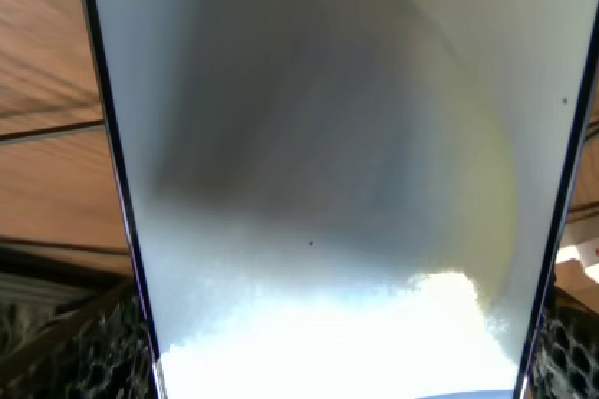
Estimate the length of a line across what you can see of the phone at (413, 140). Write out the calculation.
Real size: about 7.4 cm
Endpoints: (111, 140), (581, 140)
Size in pixels = 581 - 111 = 470 px
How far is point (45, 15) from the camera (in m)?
0.18
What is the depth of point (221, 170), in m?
0.07
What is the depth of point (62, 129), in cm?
23.8
